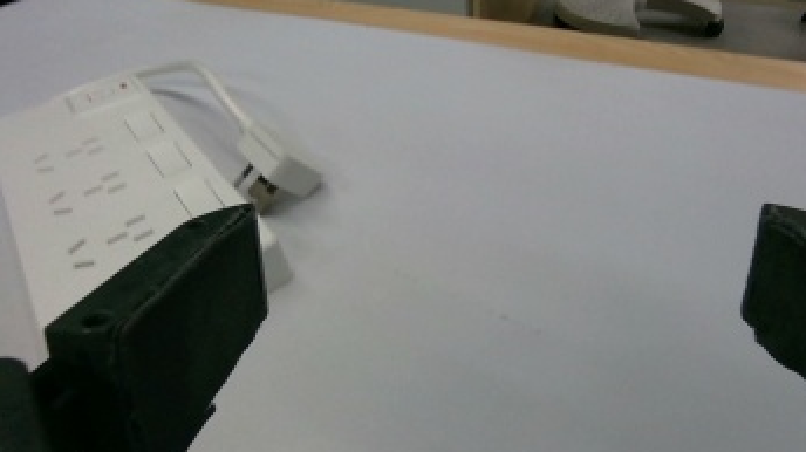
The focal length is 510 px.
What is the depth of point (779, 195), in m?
0.253
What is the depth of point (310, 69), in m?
0.386
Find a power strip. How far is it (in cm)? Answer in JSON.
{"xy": [111, 179], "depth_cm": 24.7}
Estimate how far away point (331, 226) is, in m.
0.251
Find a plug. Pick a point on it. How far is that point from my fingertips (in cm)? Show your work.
Where the fingertips would meet: at (496, 216), depth ≈ 11.2 cm
Plug: at (279, 169), depth ≈ 24.3 cm
Forward = object depth − fingertip depth = 24.3 − 11.2 = 13.1 cm
Right of the fingertips ≈ -9.3 cm
Down from the fingertips ≈ -1.5 cm
Distance = √(forward² + right² + down²) = √(13.1² + (-9.3)² + (-1.5)²) = 16.1 cm
